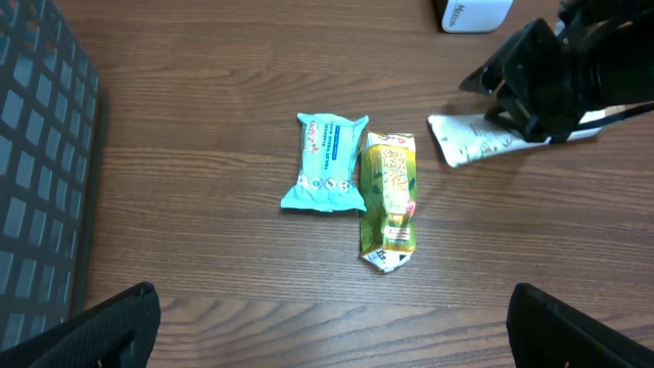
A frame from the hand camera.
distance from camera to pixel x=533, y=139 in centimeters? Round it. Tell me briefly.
Roughly 34 centimeters.
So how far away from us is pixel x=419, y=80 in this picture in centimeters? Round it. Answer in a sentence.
Pixel x=419, y=80 sits about 44 centimeters away.
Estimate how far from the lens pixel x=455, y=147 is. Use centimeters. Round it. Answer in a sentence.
That's 39 centimeters.
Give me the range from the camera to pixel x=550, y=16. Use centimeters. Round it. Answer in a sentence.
I'd say 50 centimeters.
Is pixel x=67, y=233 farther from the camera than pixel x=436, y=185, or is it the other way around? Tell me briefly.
Probably pixel x=436, y=185.
